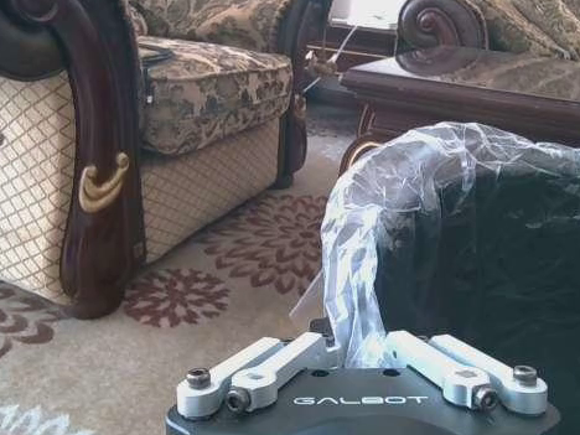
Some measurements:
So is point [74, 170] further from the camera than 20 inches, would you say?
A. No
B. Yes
B
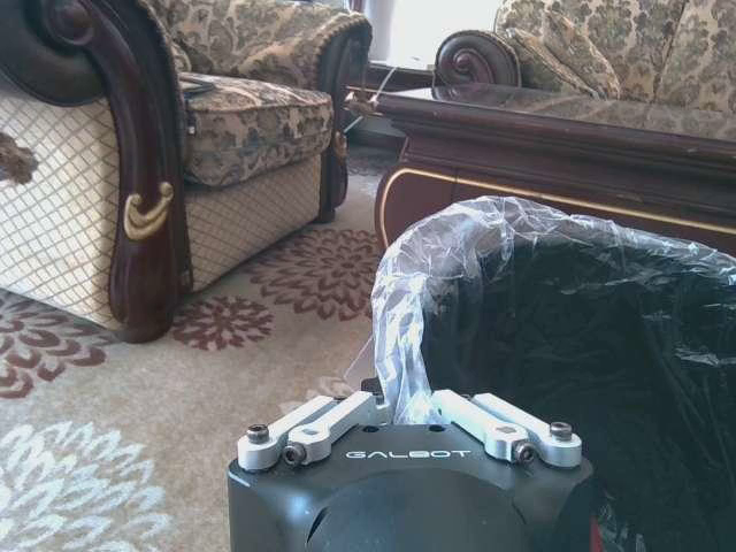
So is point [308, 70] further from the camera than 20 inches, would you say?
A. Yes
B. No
A
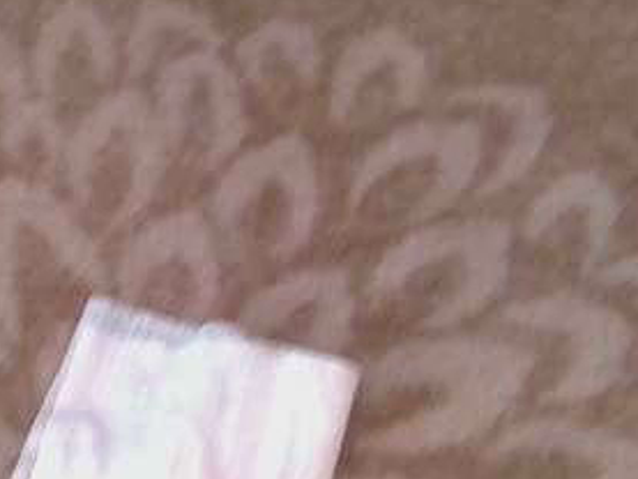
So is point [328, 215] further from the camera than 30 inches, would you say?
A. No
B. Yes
A
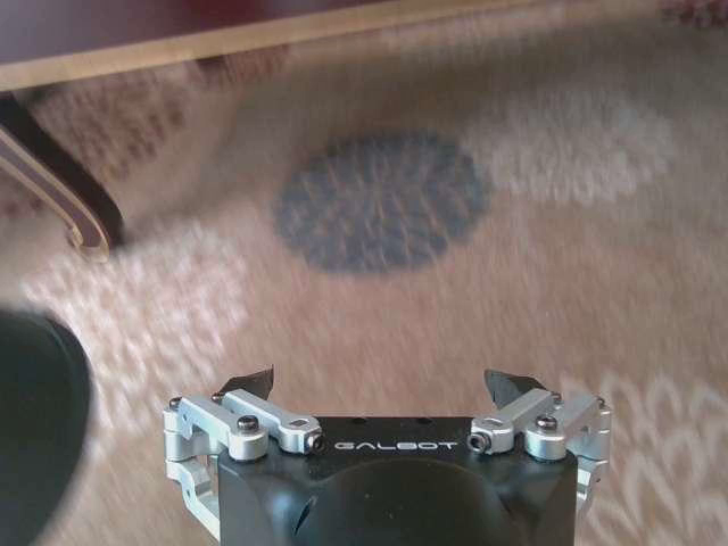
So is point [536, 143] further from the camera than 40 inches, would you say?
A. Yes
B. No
B
